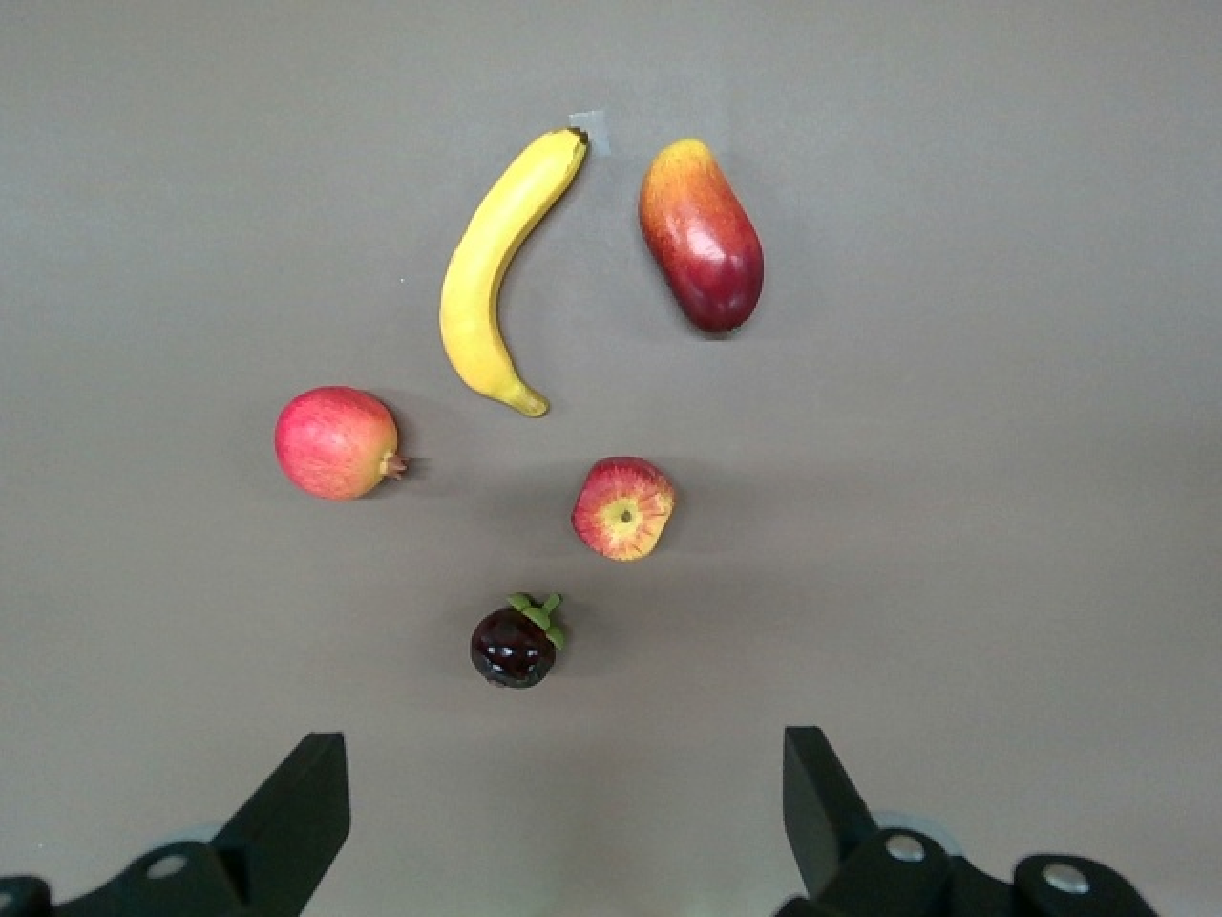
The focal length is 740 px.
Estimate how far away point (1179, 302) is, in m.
0.501
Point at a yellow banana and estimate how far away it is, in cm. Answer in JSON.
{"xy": [501, 268], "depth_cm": 48.8}
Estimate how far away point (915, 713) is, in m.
0.574
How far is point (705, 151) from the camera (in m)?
0.461
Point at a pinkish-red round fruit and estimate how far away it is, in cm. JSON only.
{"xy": [338, 440], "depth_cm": 47.5}
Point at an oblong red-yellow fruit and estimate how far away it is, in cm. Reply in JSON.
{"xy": [701, 234], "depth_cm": 45.1}
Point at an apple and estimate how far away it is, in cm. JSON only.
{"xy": [625, 509], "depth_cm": 48.2}
